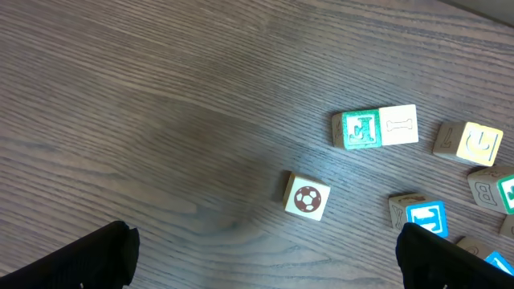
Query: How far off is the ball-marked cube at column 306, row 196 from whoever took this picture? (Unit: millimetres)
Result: 210 millimetres
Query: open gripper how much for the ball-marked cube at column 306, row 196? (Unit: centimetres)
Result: 3.3 centimetres
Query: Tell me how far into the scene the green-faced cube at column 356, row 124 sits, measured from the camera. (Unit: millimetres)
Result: 208 millimetres
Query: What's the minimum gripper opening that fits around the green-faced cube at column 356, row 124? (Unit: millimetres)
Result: 39 millimetres
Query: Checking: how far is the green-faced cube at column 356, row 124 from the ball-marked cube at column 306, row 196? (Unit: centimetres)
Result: 7.0 centimetres
